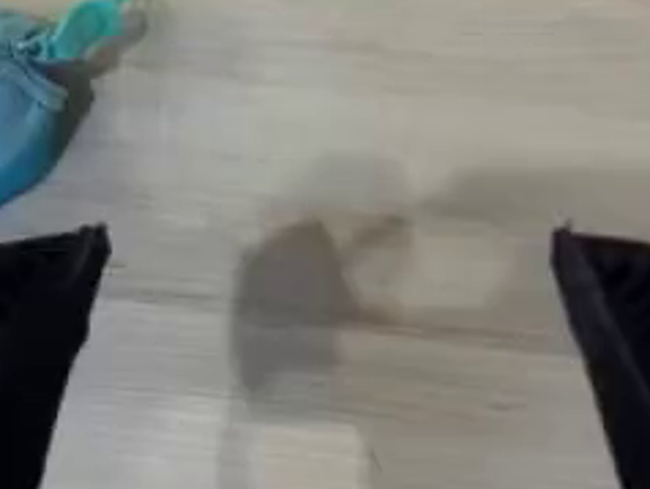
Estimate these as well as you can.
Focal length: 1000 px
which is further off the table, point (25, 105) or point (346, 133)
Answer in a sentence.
Of point (25, 105) and point (346, 133), point (25, 105) is higher.
